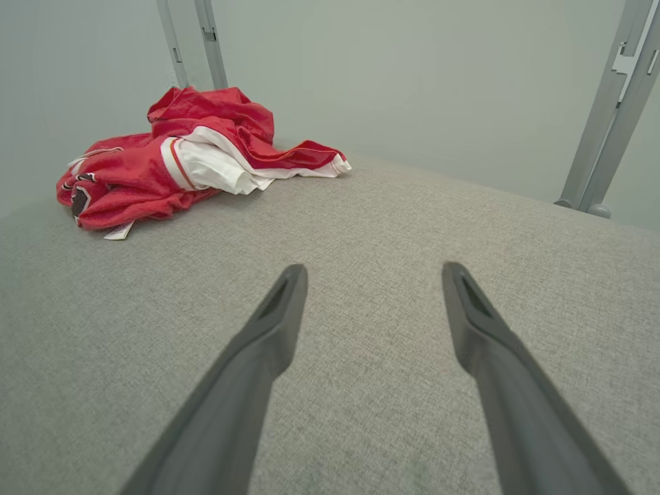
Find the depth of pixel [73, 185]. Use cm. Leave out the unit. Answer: 35.9
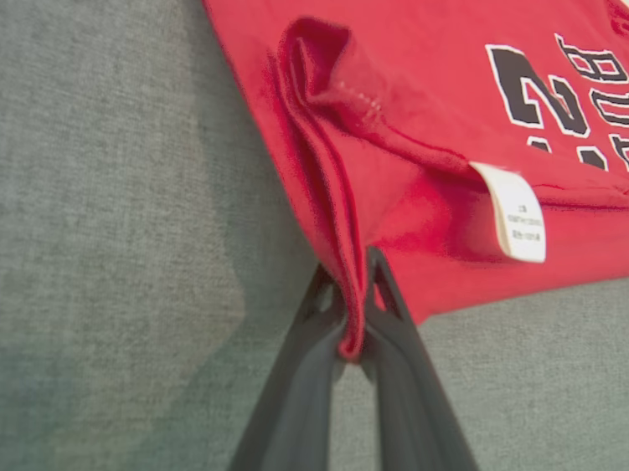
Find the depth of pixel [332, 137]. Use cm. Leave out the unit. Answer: 10.7
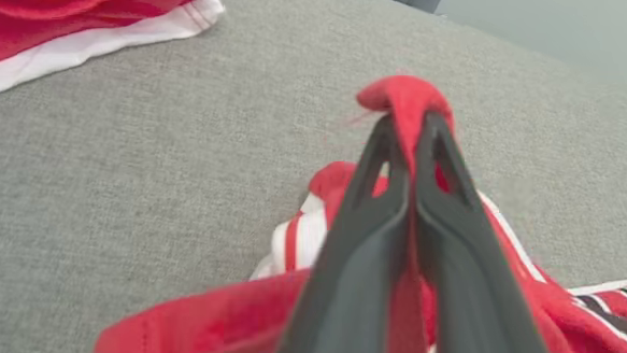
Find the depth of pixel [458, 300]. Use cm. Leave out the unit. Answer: 7.0
